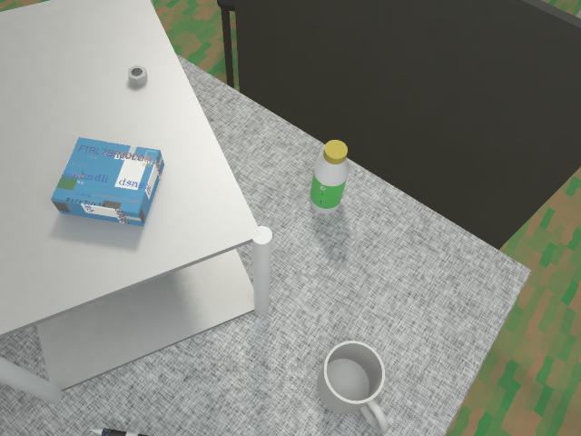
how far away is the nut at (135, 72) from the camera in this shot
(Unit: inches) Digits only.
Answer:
22.2
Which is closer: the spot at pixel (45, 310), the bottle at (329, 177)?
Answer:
spot at pixel (45, 310)
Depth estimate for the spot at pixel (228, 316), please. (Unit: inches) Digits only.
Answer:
25.8
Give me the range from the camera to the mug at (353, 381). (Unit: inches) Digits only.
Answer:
24.7
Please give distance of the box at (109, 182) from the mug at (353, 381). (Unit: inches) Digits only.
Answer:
14.9
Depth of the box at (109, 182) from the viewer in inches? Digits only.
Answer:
18.4
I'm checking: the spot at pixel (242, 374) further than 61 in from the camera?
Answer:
Nope.
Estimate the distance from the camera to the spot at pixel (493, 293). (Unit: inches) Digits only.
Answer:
27.5
